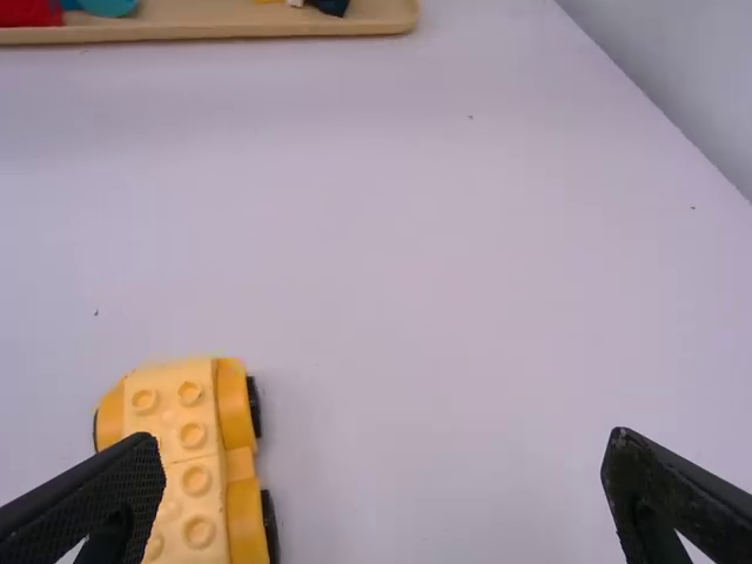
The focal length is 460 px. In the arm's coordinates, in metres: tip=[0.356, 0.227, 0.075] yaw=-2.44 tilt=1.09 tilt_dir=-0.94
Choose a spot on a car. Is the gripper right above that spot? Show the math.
Car: at (189, 471)
Going straight down, the gripper lands at: (346, 538)
Error right in the picture ~ -0.056 m
Error up in the picture ~ 0.014 m
Picture right, in the arm's axes = (cos(yaw), sin(yaw)) = (cos(-2.44), sin(-2.44)) = (-0.764, -0.645)
Picture up, in the arm's axes = (-sin(yaw), cos(yaw)) = (0.645, -0.764)
Move = error right * picture right + error up * picture up = -0.056 * (-0.764, -0.645) + 0.014 * (0.645, -0.764) = (0.052, 0.025) m
Goal = tip + move = (0.356, 0.227) + (0.052, 0.025) = (0.408, 0.252) m
Distance to move = sqrt(0.052**2 + 0.025**2) = 0.058 m
Lined up (within 0.02 m)? 0.058 >= 0.02, so no
